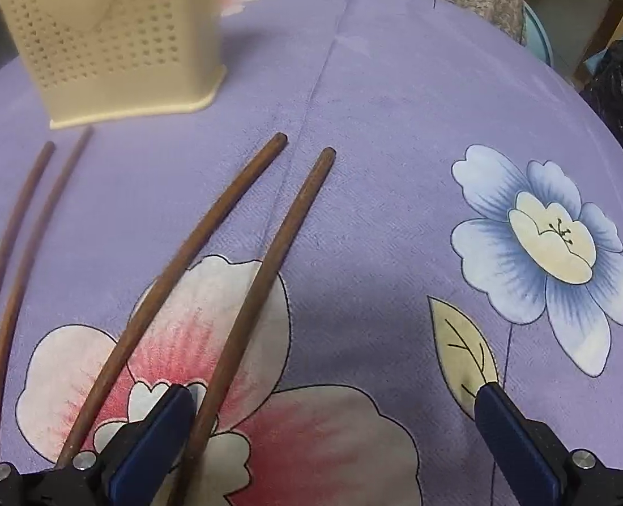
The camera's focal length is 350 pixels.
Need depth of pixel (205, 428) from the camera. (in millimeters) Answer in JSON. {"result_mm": 106}
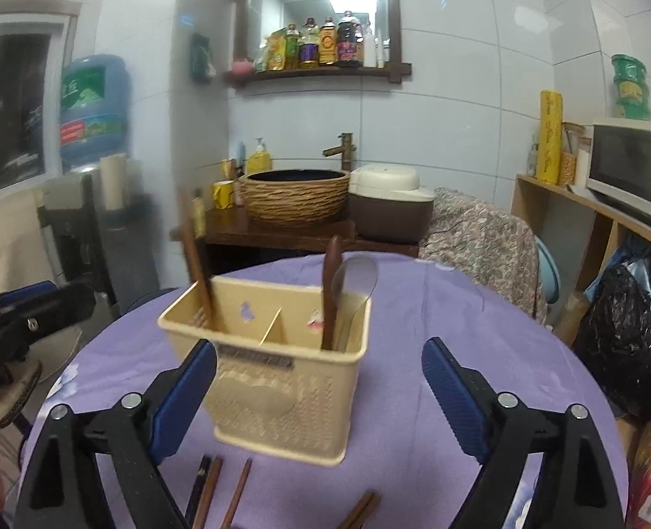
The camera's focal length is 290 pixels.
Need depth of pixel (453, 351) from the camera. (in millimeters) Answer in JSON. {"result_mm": 357}
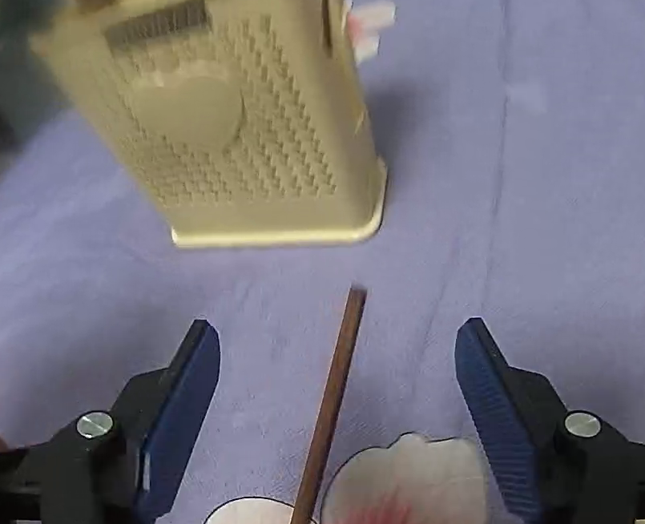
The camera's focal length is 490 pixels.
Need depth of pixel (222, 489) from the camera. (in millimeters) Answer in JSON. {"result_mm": 201}
